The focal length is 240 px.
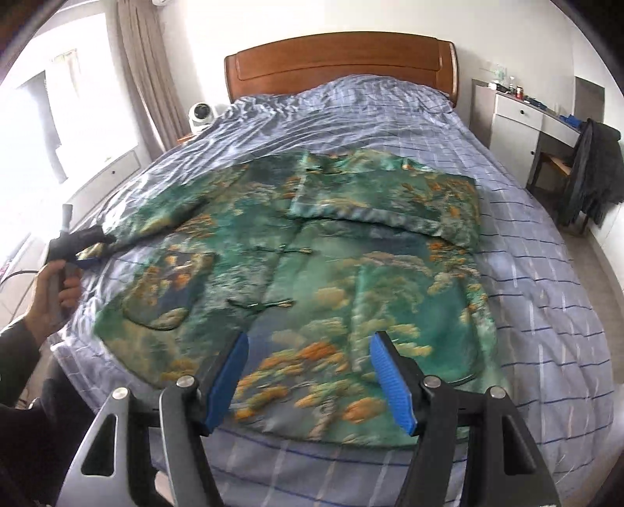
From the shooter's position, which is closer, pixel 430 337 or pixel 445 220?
pixel 430 337

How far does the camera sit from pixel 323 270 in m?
0.275

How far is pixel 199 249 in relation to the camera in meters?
0.351

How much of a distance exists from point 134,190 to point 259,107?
3.378 feet

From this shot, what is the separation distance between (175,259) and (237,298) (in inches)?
6.31

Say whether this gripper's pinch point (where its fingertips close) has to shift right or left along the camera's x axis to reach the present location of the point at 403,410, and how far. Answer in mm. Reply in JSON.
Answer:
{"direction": "right", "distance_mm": 31}

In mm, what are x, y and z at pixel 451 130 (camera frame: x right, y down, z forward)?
(624, -609, 773)

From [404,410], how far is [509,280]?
1.065 ft

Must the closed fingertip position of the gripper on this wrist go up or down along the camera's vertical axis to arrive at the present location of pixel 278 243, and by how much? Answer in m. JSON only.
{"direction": "up", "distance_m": 0.074}

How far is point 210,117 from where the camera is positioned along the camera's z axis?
1.754 m

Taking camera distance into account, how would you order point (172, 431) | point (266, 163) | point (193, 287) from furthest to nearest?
point (266, 163), point (193, 287), point (172, 431)

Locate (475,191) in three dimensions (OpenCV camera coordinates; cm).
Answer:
(31.6, -14.9, 35.3)

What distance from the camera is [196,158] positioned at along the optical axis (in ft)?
2.659

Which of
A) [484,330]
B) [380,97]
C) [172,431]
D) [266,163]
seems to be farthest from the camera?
[380,97]

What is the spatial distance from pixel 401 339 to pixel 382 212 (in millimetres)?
205

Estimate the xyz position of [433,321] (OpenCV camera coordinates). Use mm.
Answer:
(124, 50, 210)

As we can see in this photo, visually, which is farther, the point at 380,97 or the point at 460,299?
the point at 380,97

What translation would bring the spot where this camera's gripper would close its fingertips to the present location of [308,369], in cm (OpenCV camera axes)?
(0.0, 4.9, 6.7)

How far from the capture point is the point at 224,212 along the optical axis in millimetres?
434

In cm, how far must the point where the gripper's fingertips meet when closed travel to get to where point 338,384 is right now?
8.2

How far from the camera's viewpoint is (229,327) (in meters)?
0.243

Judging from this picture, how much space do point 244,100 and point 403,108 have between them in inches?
41.34

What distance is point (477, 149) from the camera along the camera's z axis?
614 mm

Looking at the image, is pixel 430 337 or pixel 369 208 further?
pixel 369 208

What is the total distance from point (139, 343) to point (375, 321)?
0.286 m

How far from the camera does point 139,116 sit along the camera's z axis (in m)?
1.480

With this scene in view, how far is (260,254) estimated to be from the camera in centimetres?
31.9
